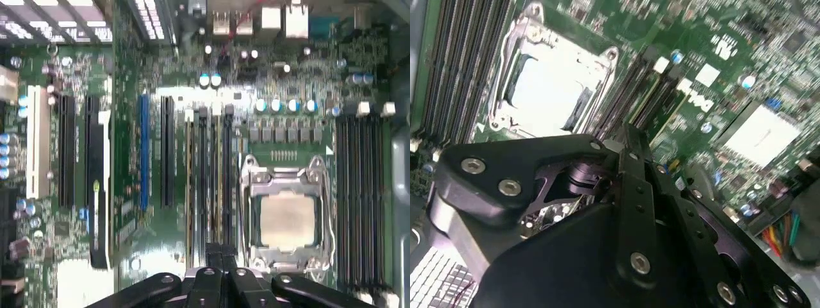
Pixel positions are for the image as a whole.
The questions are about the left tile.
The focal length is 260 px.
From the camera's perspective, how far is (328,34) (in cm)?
21.0

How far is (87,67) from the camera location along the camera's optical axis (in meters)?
0.21

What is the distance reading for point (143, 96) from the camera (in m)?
0.20

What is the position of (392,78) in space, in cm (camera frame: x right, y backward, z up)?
(15.7, -20.9, 6.6)

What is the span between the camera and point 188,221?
20.4 centimetres

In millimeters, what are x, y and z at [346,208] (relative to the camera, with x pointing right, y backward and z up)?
(117, -206, -42)

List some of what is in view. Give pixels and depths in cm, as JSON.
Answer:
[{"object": "socket", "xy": [288, 217], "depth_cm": 20.1}]

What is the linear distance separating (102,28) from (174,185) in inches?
5.06

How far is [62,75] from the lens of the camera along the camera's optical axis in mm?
208

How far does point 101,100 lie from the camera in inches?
8.18

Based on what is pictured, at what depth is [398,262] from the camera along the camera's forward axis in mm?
203

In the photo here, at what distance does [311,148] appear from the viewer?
0.21 m

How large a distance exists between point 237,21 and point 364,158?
0.492 feet

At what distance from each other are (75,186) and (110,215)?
0.286 feet

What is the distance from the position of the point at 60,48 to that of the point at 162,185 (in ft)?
0.47
